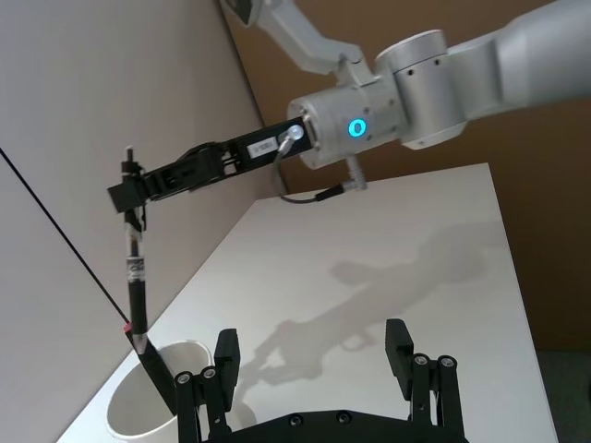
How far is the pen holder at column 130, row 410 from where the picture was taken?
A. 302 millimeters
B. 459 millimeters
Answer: A
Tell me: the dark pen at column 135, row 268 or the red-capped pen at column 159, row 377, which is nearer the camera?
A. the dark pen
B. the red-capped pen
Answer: A
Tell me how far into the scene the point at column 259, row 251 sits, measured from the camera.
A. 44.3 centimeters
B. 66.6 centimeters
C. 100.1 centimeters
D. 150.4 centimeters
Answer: B
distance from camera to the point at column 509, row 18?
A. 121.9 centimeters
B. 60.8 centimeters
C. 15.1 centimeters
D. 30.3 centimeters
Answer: B
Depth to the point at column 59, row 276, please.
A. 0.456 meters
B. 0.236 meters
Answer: A
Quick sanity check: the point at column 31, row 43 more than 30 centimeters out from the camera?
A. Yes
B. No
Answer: A
